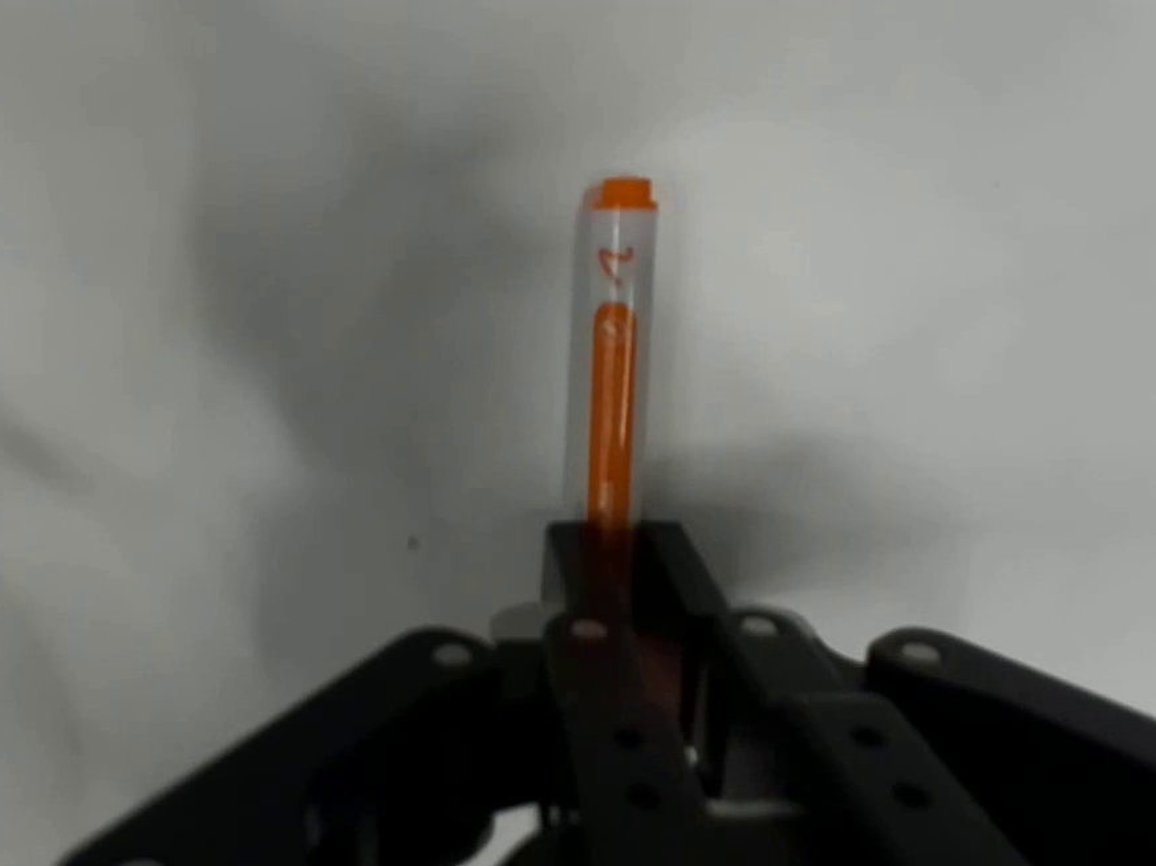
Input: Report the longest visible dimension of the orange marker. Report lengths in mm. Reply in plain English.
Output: The overall length of the orange marker works out to 58 millimeters.
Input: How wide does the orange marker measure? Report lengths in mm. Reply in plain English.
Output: The orange marker is approximately 12 millimeters in width.
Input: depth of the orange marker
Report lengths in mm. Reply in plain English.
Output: Looking through the camera, the orange marker is about 159 millimeters away.
